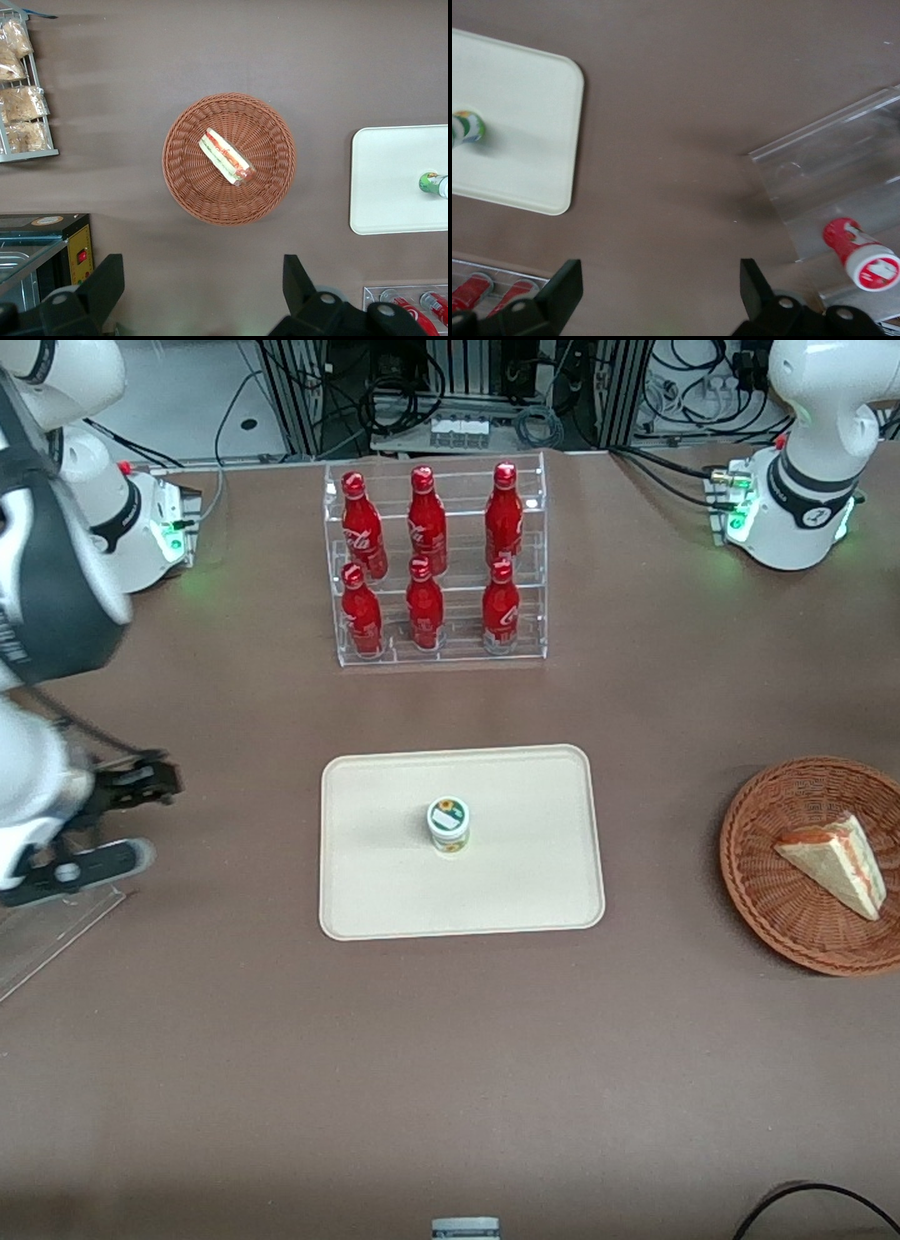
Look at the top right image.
How far must the end effector move forward until its tips are level with the red-lidded bottle at (x=861, y=254)? Reply in plain English. About 14.3 centimetres.
Which side would I find the red-lidded bottle at (x=861, y=254) on relative to my fingers, left or right? Reply in plain English. That's right.
